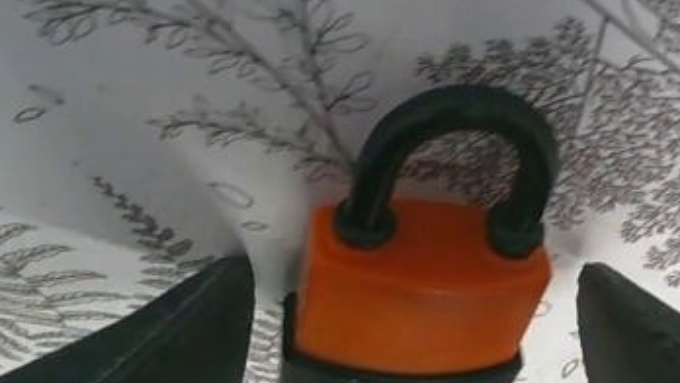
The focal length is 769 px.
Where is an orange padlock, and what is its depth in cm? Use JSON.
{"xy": [419, 294], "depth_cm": 12.4}
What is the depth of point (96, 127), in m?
0.118
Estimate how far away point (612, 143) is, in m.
0.130
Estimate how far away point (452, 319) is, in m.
0.127
